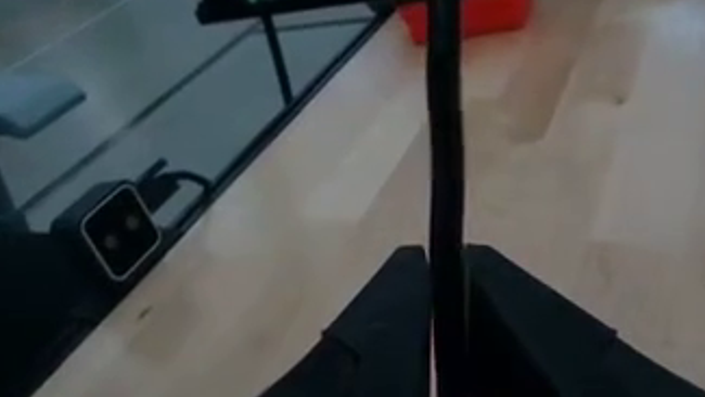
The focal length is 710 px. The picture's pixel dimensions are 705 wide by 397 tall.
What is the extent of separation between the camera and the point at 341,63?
0.601 m

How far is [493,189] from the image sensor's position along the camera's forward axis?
0.382 metres

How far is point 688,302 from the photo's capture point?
0.279 metres

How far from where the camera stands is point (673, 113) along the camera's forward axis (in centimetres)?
39.0

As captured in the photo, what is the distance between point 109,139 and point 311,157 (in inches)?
91.89

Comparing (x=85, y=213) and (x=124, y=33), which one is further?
(x=124, y=33)

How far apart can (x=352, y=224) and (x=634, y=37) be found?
9.77 inches

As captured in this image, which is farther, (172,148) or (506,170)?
(172,148)

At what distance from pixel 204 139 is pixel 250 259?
205.9 centimetres

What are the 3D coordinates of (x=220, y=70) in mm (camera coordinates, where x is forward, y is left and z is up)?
(2985, 557, 543)

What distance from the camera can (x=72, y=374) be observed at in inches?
14.15

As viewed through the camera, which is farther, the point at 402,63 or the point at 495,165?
the point at 402,63

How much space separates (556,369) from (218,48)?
331.7 centimetres

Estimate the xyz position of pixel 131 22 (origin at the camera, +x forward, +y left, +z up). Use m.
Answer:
(4.067, 1.274, 1.016)

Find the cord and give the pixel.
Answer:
(437, 90)

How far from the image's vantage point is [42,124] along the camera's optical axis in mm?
759

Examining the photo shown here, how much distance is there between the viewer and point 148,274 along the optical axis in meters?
0.415

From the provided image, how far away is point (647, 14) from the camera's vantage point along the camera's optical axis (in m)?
0.507
